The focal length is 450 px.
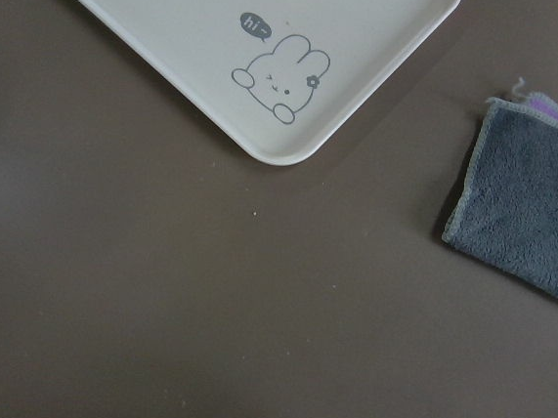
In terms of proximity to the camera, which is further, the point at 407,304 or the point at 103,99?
the point at 103,99

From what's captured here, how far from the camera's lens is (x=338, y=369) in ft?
0.966

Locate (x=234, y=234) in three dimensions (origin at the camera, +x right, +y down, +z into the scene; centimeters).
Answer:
(-3.1, 1.8, 31.3)

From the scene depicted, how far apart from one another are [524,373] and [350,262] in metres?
0.135

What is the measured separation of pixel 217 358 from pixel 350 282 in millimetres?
101

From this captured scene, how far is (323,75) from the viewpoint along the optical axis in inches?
13.21

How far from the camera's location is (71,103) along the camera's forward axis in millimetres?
335

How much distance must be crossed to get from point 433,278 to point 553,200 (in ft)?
0.327

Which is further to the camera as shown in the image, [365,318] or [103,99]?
[103,99]

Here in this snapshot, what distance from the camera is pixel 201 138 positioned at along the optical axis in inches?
12.91

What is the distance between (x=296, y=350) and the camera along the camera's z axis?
0.976 ft

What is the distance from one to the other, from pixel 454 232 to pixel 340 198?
0.262 ft

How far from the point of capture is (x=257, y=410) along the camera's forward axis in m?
0.290

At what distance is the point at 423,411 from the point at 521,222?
0.142 m

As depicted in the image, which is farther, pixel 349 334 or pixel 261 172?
pixel 261 172

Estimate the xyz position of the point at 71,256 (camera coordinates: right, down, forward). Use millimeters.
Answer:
(-141, 32, 312)

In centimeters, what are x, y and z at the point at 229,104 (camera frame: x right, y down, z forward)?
(-3.6, -7.7, 33.2)

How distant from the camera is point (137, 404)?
29.2cm

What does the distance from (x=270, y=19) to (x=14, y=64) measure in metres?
0.194

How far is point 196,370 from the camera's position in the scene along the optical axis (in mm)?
296

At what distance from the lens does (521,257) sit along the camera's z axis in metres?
0.293
